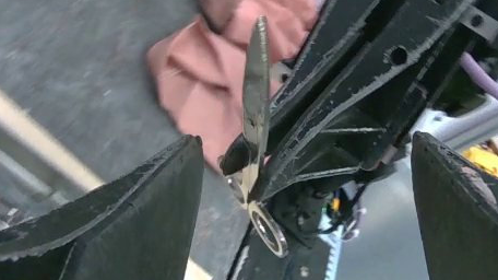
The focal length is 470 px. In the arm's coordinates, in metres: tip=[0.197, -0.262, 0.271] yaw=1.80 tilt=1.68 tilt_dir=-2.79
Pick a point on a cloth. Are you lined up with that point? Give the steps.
Cloth: at (196, 59)
Spot straight below the gripper: below the image
Error right in the image ≈ 0.067 m
Error up in the image ≈ 0.314 m
Image right, in the arm's axes = (cos(yaw), sin(yaw)) = (cos(1.80), sin(1.80)) = (-0.227, 0.974)
Image up, in the arm's axes = (-sin(yaw), cos(yaw)) = (-0.974, -0.227)
Move = error right × image right + error up × image up = 0.067 × (-0.227, 0.974) + 0.314 × (-0.974, -0.227) = (-0.321, -0.006) m
Target = tip + move = (0.197, -0.262) + (-0.321, -0.006) = (-0.124, -0.268) m
Distance to move = √((-0.321)² + (-0.006)²) = 0.321 m
Lined up (within 0.02 m)? 0.321 ≥ 0.02, so no
